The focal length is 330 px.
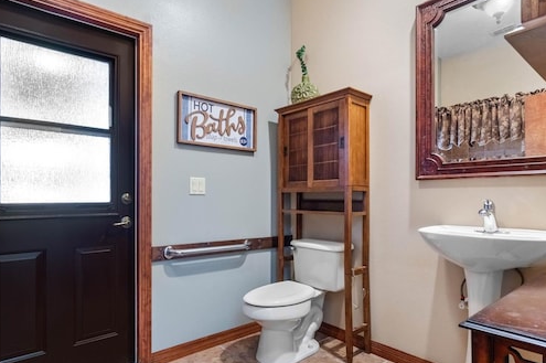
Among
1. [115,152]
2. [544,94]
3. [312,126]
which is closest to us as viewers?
[544,94]

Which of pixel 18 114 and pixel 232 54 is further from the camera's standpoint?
pixel 232 54

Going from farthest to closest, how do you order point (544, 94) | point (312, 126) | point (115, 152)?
point (312, 126), point (115, 152), point (544, 94)

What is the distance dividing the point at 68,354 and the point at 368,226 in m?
1.87

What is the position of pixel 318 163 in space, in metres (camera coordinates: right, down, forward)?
(0.30, -0.12, 2.23)

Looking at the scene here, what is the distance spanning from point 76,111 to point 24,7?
0.53 metres

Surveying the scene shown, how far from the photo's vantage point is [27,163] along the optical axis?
1.64 m

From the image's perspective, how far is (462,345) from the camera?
174 cm

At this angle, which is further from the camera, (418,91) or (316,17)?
(316,17)

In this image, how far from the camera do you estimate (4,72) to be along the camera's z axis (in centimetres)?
160

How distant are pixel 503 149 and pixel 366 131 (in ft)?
2.49

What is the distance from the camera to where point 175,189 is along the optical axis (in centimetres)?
206

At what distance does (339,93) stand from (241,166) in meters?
0.83

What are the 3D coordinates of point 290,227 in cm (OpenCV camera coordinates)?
(14, 37, 265)

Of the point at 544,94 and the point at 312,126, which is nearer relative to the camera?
the point at 544,94

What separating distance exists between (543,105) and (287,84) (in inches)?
66.0

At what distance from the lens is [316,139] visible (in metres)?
2.25

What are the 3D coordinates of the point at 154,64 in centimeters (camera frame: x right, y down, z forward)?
(-71, -70, 201)

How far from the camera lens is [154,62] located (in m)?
2.01

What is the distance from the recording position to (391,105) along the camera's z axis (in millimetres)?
2101

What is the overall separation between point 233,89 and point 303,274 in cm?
138

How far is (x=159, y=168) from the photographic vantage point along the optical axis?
1.99 m

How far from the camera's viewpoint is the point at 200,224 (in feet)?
7.08
